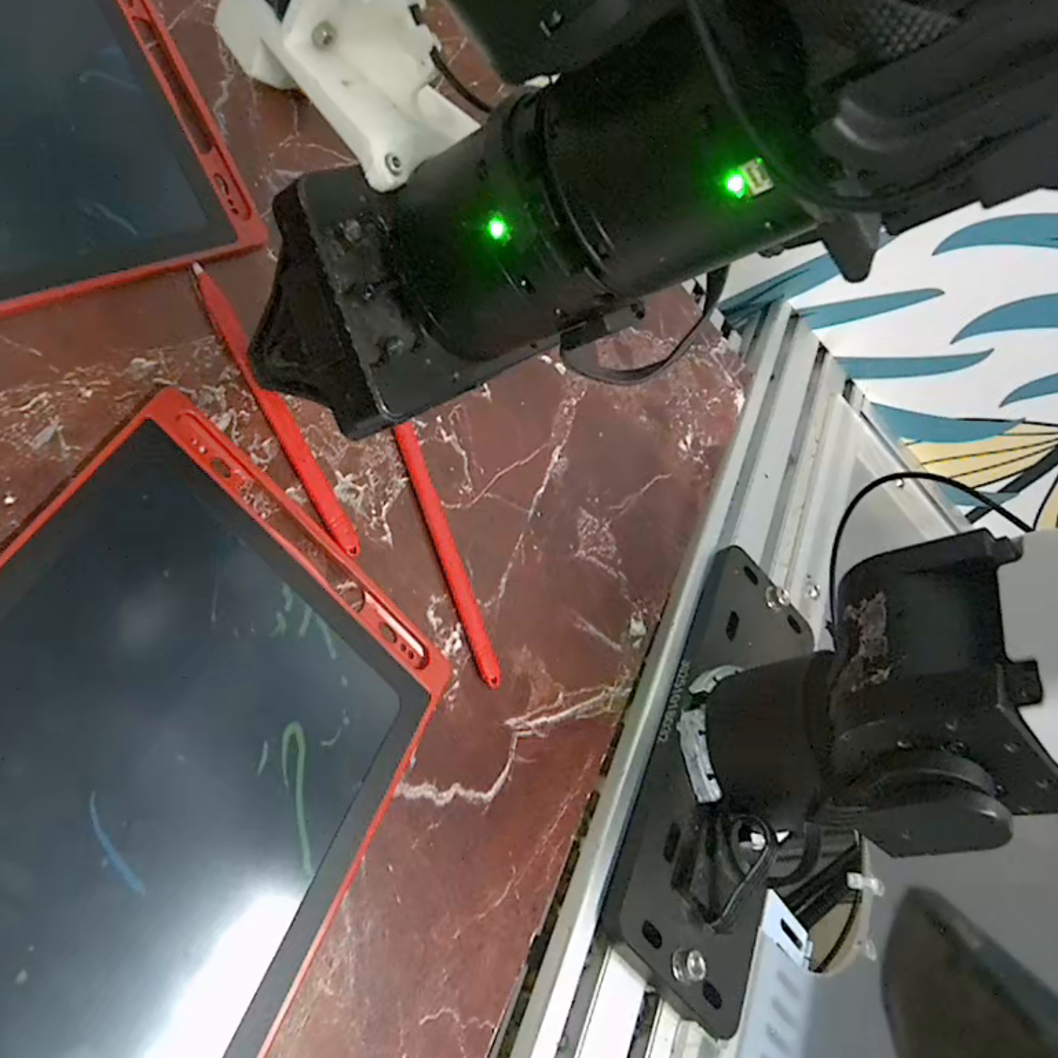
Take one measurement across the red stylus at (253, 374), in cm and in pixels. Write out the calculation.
Real size ≈ 11.9 cm
Endpoints: (192, 263), (354, 554)
Apparent size = √((354 − 192)² + (554 − 263)²) = 333 px
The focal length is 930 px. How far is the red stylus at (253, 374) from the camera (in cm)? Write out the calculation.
Depth = focal length × real size / apparent size = 930 × 11.9 / 333 = 33.2 cm
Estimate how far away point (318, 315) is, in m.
0.251
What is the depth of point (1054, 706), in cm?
28.0
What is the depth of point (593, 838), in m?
0.370
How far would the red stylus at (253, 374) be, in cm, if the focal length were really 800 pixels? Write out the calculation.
Depth = focal length × real size / apparent size = 800 × 11.9 / 333 = 28.6 cm
